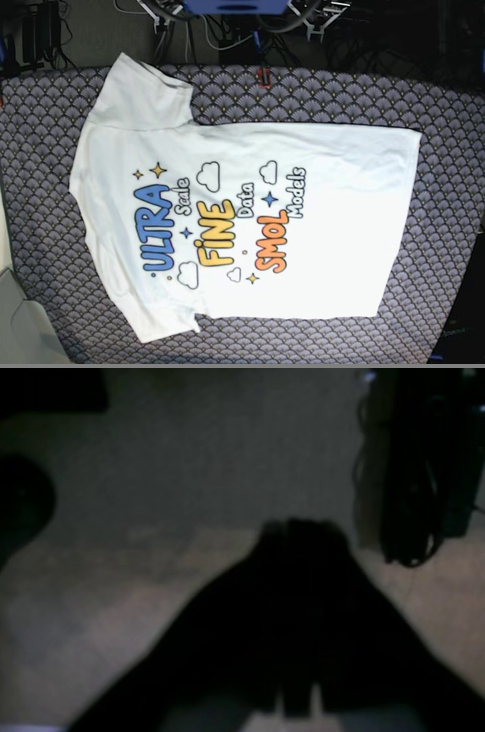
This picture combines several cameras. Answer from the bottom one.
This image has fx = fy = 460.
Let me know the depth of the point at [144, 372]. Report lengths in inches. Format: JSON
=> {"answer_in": 29.1}
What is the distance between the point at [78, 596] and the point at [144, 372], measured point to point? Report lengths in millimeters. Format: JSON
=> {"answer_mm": 525}
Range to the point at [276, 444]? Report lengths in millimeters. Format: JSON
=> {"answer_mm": 777}
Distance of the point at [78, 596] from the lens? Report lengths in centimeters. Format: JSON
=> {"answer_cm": 104.5}
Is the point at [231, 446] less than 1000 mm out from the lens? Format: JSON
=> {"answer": true}
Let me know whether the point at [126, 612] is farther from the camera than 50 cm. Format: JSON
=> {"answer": true}
